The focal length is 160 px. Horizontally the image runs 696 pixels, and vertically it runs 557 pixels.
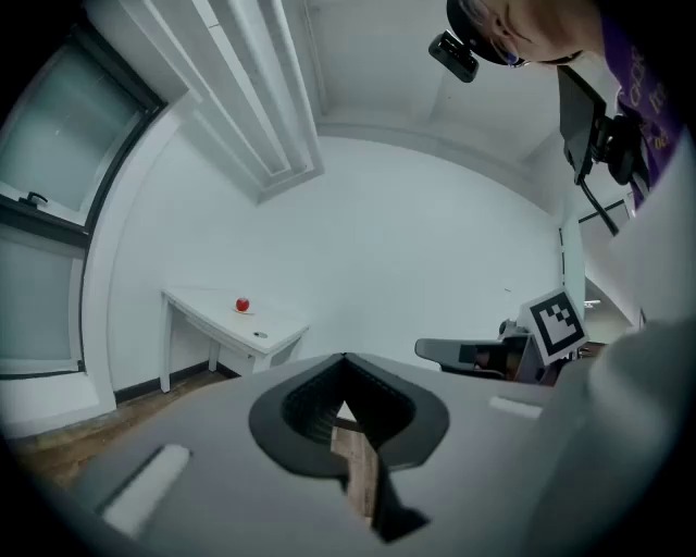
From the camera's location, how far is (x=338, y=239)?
1.234 meters

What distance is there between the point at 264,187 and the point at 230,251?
0.672 meters

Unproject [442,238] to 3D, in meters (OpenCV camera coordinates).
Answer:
(0.743, -0.299, 1.180)

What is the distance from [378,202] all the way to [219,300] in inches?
53.47

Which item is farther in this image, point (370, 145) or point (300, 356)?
point (370, 145)

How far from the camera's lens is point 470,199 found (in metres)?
1.207

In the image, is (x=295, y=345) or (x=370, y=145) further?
(x=370, y=145)

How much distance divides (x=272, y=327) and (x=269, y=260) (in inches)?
25.31

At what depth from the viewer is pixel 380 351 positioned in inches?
43.88

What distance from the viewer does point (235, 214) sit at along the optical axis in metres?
1.083

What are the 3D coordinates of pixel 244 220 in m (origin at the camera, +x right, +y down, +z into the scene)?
(-0.865, -0.468, 1.196)

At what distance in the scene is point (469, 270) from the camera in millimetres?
1134

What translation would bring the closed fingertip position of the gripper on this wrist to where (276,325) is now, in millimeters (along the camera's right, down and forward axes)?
(-415, 229, 763)

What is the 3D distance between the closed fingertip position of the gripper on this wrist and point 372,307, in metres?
1.073

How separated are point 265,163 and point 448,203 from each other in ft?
5.408

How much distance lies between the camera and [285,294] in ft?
3.974

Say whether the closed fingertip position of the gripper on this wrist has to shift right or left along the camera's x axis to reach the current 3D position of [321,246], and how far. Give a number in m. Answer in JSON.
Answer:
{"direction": "left", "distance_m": 0.213}

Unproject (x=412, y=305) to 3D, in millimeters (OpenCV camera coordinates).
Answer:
(469, 209, 1136)

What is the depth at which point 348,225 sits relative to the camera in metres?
1.243

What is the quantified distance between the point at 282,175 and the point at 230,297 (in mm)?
1176

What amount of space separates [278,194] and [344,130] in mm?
1079

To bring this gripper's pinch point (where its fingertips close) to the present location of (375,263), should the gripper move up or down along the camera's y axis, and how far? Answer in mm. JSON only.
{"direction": "up", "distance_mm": 147}

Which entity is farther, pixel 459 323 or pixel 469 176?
pixel 469 176

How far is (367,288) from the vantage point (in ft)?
3.855

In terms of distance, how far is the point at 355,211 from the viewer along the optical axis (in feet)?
4.116
